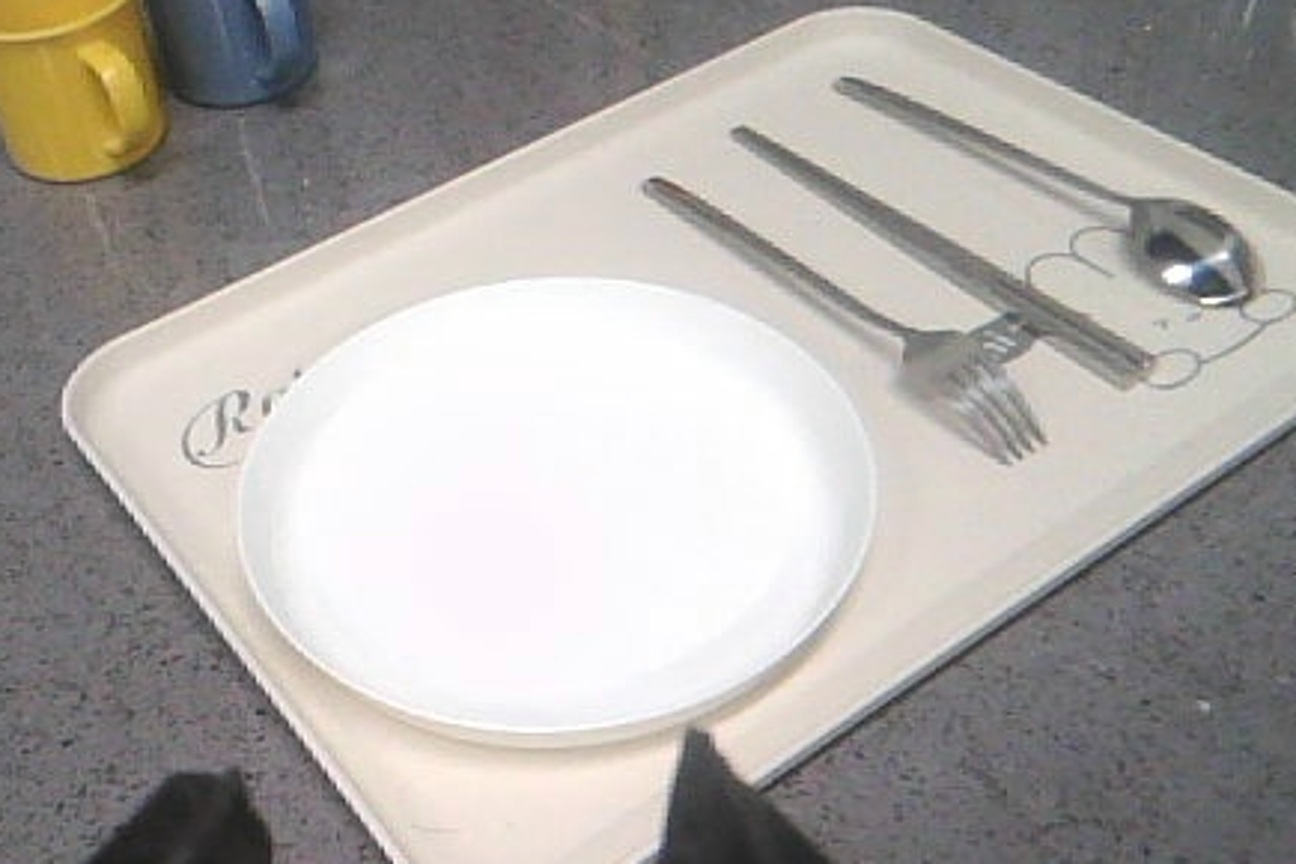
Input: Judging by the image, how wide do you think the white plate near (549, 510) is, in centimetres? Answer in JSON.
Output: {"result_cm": 18.0}
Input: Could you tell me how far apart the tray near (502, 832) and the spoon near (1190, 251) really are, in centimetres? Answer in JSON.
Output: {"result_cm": 30.4}
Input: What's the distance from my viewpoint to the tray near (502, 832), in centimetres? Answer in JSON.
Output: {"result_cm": 36.4}
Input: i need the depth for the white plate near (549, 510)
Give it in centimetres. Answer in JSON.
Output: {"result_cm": 43.3}
